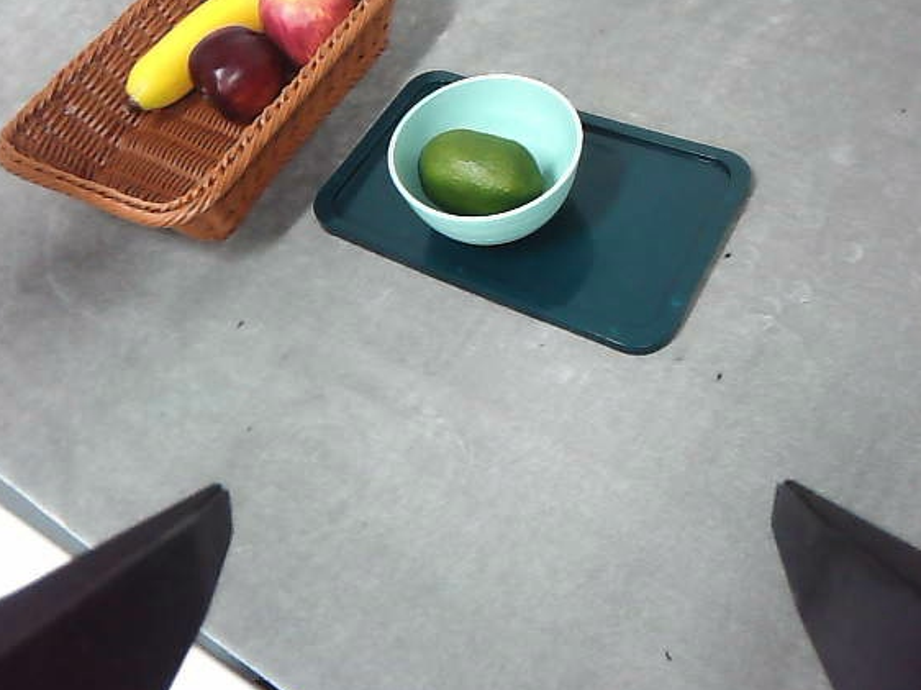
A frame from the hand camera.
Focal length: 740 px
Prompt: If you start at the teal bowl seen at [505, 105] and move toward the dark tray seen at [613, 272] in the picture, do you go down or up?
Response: down

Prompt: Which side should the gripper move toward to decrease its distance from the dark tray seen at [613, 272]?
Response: right

